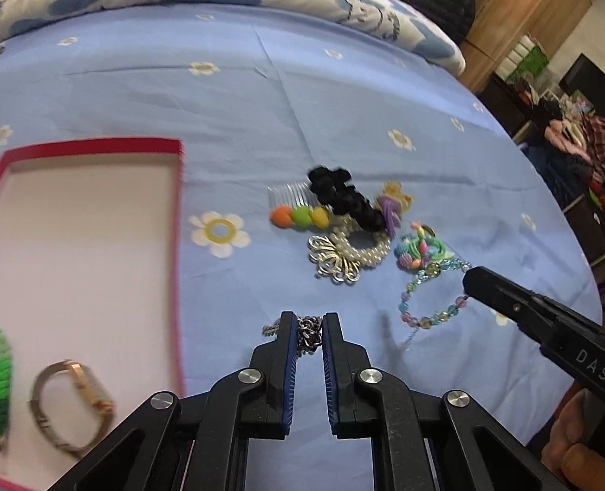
### What depth does the camera see the black scrunchie at? Use inches. Just the number.
10.0

### Where in the image do you see the purple clip, and how far from the camera (in inches)?
(391, 212), 10.0 in

### Calculate the distance from the red-rimmed white tray @ (178, 240) to the spot at (454, 370). Use inches. Just the number.
10.3

